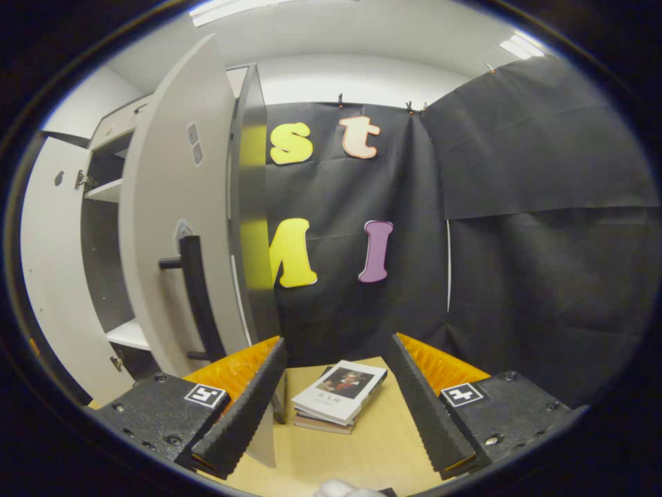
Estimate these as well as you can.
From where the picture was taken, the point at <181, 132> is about sixteen centimetres away.
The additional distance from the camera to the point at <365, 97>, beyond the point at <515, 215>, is thirty-five centimetres.
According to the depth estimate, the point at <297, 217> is ninety-three centimetres from the camera.
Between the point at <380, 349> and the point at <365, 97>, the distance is one hundred fifty-one centimetres.
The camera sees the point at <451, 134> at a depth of seventy-eight centimetres.
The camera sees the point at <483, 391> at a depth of six centimetres.
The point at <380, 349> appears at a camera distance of ninety-eight centimetres.
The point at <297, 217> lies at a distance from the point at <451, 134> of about eighty-five centimetres.
